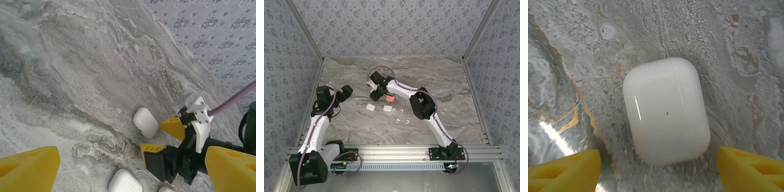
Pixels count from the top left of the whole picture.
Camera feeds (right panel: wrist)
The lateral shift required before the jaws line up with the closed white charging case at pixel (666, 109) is 0.004 meters to the right.
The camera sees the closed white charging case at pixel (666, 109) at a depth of 0.083 meters.
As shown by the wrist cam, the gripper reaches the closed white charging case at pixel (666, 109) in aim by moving up.
